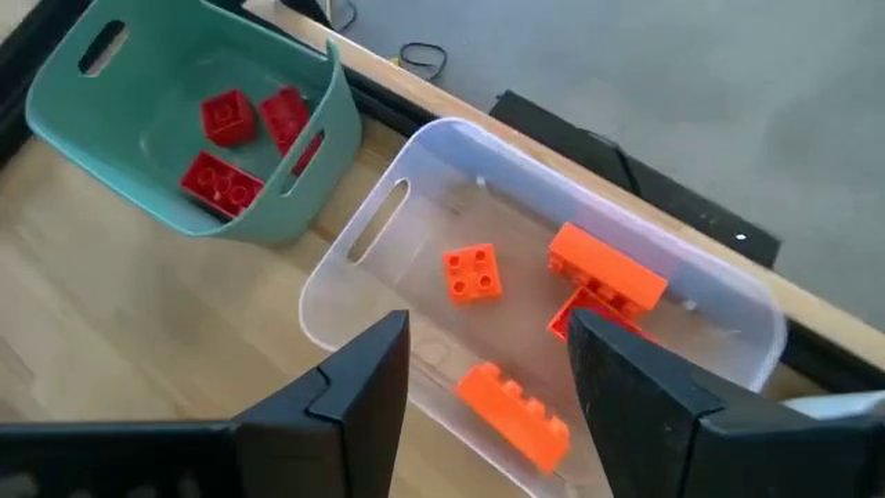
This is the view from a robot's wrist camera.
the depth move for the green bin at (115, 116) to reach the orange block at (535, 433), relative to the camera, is closer
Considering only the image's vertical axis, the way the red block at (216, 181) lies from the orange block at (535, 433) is up.
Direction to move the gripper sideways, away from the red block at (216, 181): right.
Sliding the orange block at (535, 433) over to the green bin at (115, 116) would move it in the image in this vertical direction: up.
